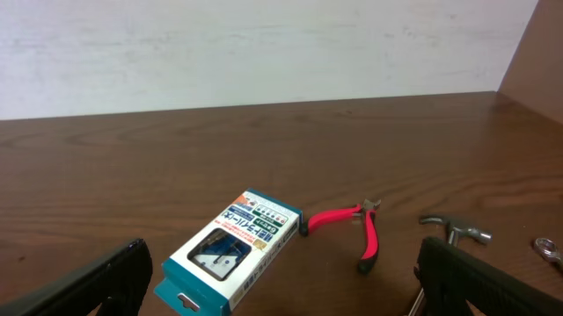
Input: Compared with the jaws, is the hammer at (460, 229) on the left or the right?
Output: right
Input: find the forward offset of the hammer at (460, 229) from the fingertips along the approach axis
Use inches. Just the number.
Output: 7
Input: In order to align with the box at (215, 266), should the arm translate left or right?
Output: left
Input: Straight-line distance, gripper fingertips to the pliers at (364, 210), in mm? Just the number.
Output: 259
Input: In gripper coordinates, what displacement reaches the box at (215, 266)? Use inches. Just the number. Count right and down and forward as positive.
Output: [-2, 5, 5]
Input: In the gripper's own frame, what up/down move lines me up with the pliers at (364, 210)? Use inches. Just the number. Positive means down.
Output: 5
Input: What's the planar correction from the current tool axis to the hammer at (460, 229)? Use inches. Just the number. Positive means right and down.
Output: [8, 5]
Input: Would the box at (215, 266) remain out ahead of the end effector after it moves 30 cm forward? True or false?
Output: false
